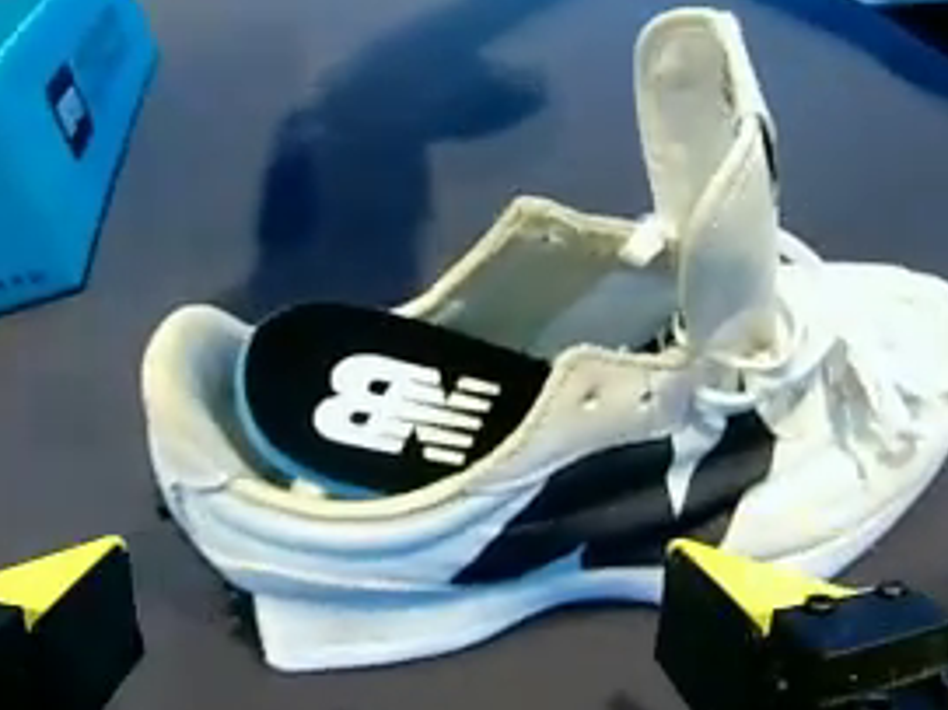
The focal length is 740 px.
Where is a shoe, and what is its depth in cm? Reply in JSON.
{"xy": [694, 361], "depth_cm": 17.3}
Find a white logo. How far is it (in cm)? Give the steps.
Pixel: (383, 403)
Endpoints: (336, 393), (476, 427)
Apparent span = sqrt((476 - 336)^2 + (427 - 393)^2) = 144 px
True span: about 4.0 cm
Depth = focal length * true span / apparent span = 740 * 4.0 / 144 = 20.6 cm
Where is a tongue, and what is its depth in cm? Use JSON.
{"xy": [701, 113], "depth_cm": 16.9}
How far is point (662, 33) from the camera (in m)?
0.167
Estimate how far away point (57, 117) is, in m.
0.427
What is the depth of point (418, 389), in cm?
20.4
